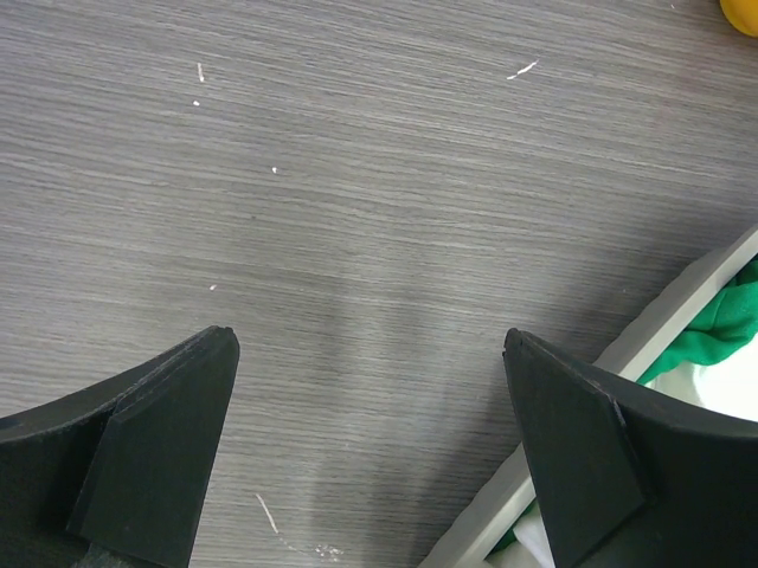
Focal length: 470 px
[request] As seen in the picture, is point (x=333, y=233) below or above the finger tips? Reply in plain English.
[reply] In the picture, point (x=333, y=233) is above the finger tips.
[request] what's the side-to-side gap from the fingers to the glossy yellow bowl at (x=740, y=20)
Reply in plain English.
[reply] Should be 8.8 inches to the right.
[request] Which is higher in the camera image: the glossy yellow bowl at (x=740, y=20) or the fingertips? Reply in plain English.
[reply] The glossy yellow bowl at (x=740, y=20) is higher in the camera image.
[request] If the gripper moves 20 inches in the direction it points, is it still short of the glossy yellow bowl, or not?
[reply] nope
